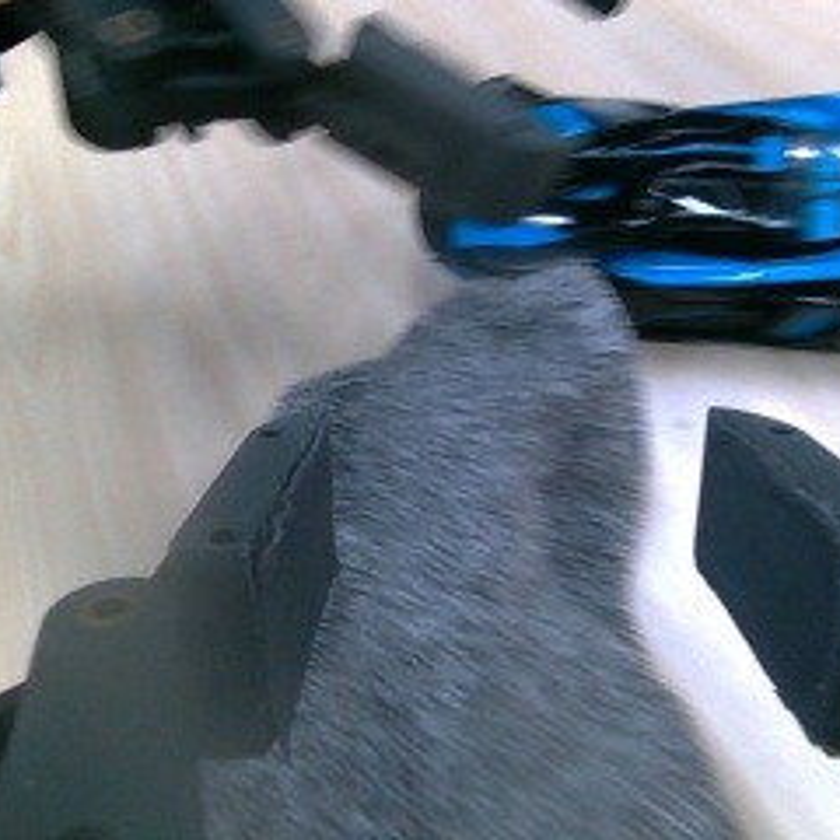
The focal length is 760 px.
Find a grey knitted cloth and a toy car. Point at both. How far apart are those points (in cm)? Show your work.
Grey knitted cloth: pixel (537, 747), depth: about 11.0 cm
Toy car: pixel (831, 218), depth: about 17.6 cm
Difference across the image: about 12.1 cm
Depth difference = 17.6 - 11.0 = 6.6 cm
Straight-line distance = sqrt(difference across the image^2 + depth difference^2) = sqrt(12.1^2 + 6.6^2) = 13.8 cm
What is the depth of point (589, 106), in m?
0.21
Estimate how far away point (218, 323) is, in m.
0.25
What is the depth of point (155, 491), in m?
0.22
